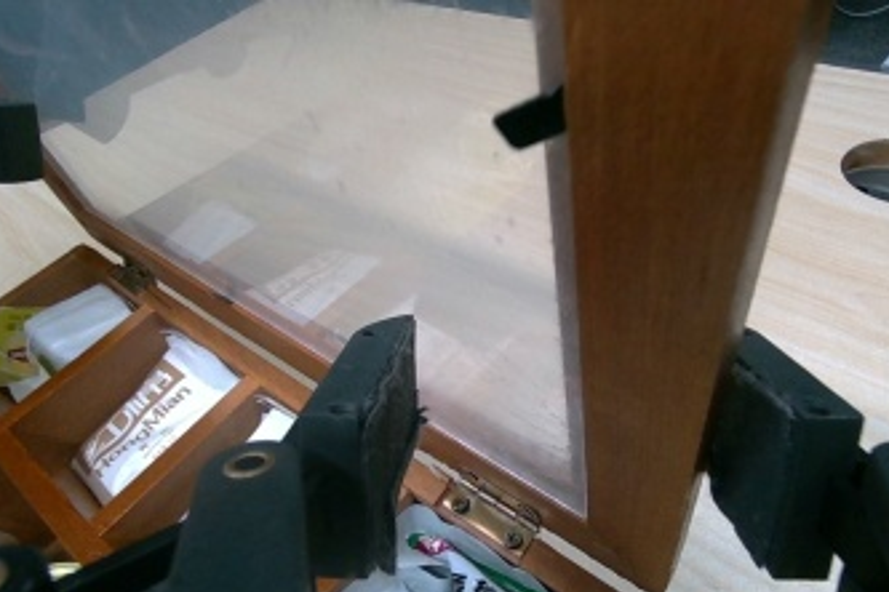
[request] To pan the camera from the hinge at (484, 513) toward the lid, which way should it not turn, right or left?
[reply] right
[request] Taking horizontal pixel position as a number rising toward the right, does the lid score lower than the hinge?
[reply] yes
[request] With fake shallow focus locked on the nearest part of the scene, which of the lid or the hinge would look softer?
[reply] the hinge
